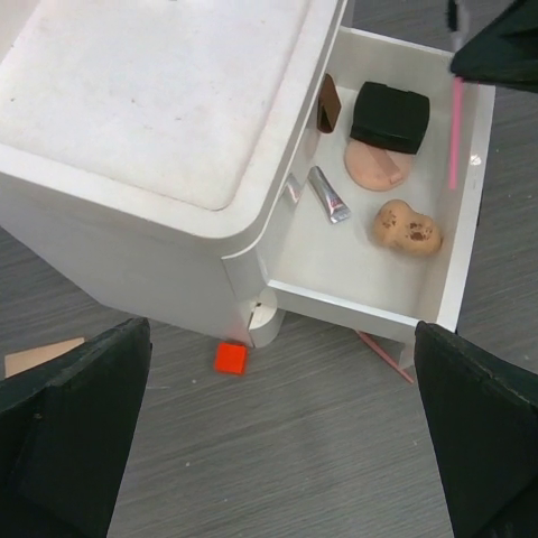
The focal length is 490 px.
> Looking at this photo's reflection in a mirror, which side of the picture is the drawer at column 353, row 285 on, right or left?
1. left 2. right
1
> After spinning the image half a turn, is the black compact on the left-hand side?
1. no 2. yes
2
